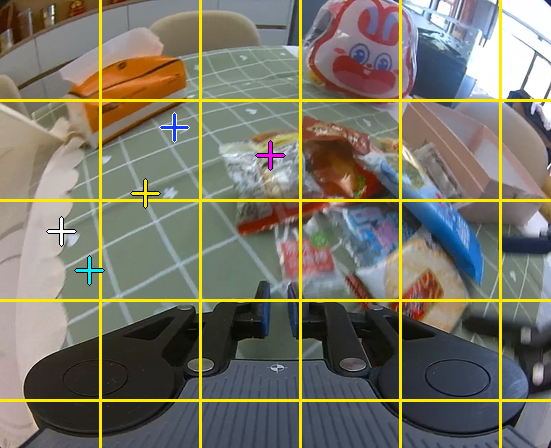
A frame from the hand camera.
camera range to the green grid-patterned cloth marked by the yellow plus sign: 21.4 cm
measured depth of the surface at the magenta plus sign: 20.4 cm
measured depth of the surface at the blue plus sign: 28.6 cm
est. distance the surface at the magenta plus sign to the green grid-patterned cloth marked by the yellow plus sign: 11.9 cm
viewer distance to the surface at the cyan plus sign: 15.8 cm
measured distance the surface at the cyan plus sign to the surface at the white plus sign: 6.0 cm
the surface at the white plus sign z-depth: 17.3 cm
